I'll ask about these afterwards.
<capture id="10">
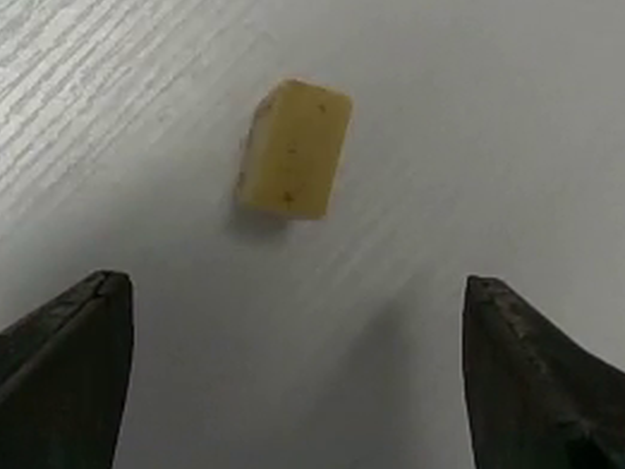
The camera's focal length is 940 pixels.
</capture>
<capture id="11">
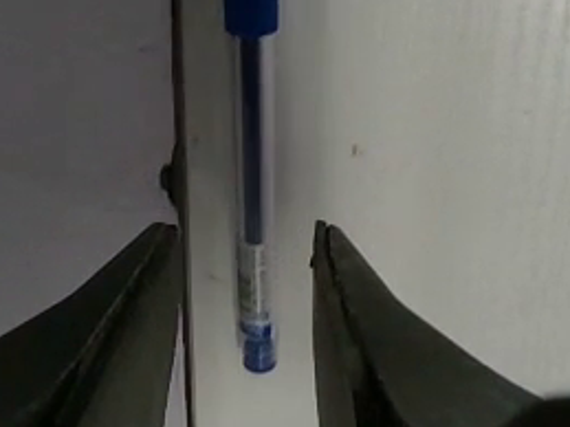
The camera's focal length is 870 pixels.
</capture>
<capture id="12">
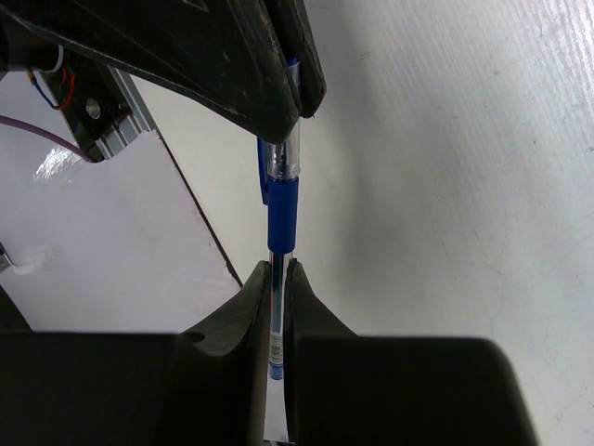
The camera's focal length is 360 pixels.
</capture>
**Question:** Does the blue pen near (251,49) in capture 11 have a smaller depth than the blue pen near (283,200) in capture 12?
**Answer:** No

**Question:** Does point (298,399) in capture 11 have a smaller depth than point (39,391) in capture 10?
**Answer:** No

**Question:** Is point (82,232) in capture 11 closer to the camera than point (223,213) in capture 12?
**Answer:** Yes

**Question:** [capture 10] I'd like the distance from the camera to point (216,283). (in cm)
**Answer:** 18.4

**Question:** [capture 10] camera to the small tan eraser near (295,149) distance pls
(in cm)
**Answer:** 16.7

